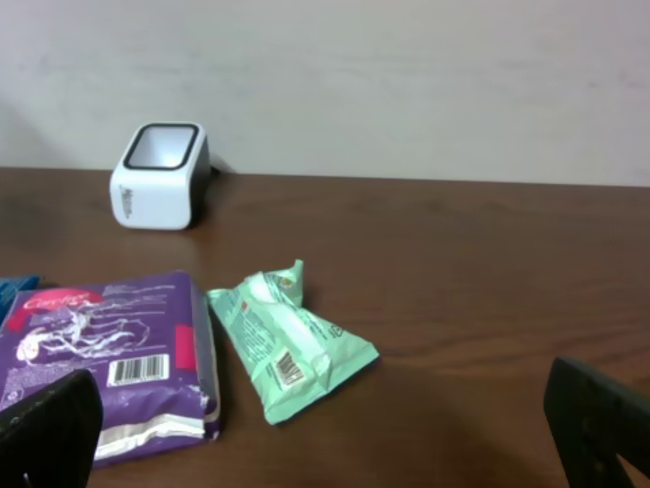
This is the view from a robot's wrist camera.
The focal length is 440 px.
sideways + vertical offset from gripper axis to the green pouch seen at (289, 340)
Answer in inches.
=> You'd move 0.7 in left and 4.2 in down.
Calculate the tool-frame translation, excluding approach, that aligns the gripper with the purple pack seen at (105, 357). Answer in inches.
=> Move the gripper 4.7 in left and 3.6 in down.
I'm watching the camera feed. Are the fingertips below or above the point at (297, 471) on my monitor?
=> The fingertips appear above the point at (297, 471) in the picture.
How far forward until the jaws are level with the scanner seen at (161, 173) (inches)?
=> About 14.9 in along the axis.
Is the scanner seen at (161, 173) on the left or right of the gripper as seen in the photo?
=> I'm going with left.
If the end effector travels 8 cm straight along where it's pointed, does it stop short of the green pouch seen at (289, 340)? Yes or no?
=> yes
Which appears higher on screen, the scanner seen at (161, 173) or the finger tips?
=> In the image, the scanner seen at (161, 173) appears higher than the finger tips.
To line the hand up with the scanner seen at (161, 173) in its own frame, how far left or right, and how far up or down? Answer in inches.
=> To line the gripper up with the scanner seen at (161, 173) in its own frame, it should move 6.4 in left and 2.1 in down.
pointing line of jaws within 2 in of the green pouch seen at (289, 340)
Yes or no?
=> no
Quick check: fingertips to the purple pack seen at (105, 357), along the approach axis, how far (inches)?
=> About 5.0 in, forward only.
